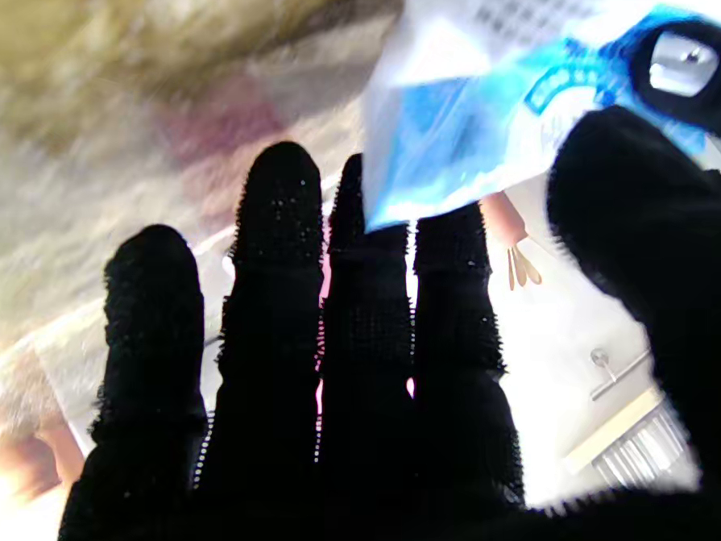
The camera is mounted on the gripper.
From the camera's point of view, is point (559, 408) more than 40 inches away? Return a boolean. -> false
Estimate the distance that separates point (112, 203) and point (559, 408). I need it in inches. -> 30.2 inches
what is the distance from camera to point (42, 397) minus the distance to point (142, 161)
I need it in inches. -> 7.6 inches
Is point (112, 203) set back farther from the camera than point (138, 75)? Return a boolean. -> true
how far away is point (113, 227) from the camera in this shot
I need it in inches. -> 4.5 inches
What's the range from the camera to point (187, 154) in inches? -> 4.0 inches
